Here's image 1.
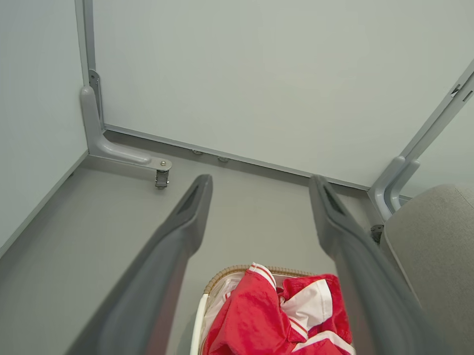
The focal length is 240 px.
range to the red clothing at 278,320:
379 millimetres
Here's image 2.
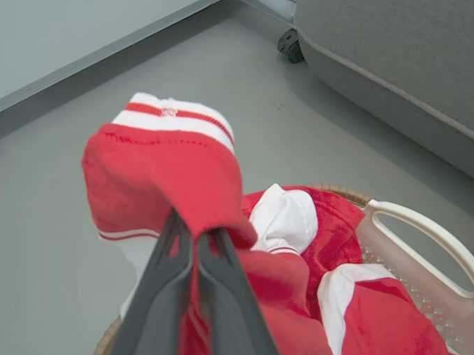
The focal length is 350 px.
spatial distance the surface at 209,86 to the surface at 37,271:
423 millimetres
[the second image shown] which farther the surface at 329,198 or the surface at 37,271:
The surface at 37,271
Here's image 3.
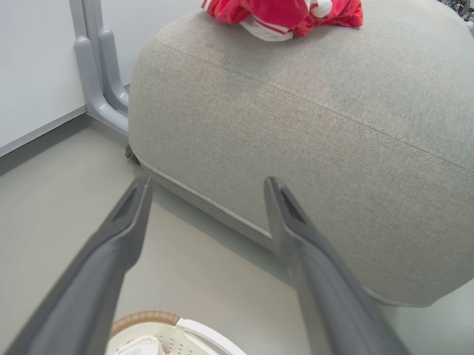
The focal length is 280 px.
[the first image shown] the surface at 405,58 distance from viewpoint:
579 millimetres
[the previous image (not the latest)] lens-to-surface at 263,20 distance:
754 millimetres
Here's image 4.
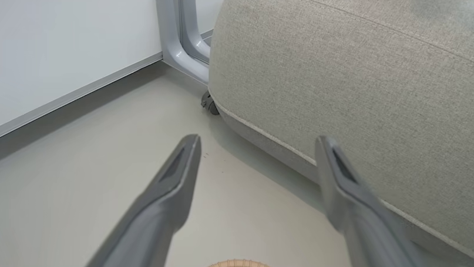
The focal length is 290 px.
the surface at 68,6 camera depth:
476 millimetres
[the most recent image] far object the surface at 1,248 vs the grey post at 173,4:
The grey post at 173,4
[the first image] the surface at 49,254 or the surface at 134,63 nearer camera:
The surface at 49,254
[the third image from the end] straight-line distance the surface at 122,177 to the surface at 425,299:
321 millimetres
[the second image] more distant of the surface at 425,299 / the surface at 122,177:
The surface at 425,299
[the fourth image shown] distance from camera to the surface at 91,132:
590 millimetres
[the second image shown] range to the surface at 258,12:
771 millimetres
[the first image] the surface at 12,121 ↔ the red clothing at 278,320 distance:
521 millimetres
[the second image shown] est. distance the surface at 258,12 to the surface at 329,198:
592 millimetres
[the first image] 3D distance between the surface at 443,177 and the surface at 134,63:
1094 millimetres
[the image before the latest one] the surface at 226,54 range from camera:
369 millimetres
